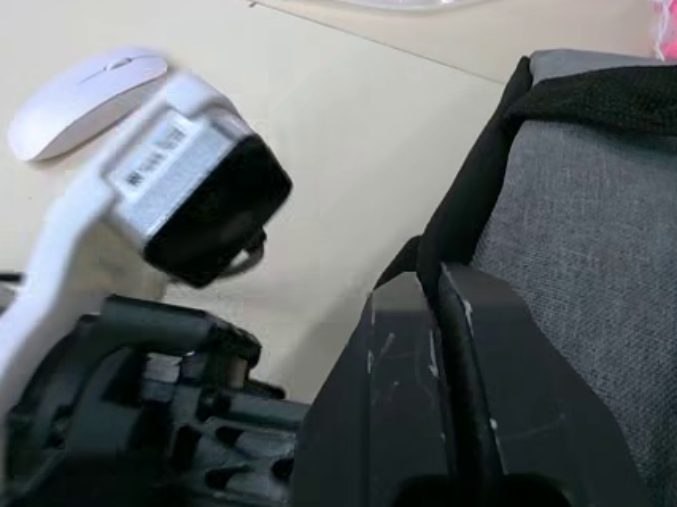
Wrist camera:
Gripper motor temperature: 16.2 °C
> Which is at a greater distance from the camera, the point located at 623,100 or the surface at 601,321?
The point located at 623,100
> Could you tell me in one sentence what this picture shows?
A black robotic gripper is closed around the dark edging of a grey fabric item on a pale tabletop, with a white computer mouse and a white arm carrying a boxy device nearby.
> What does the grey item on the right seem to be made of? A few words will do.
Woven grey fabric
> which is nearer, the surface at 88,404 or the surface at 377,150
The surface at 88,404
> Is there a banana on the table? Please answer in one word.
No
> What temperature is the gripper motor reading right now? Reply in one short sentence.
The gripper motor is reading 16.2 °C.
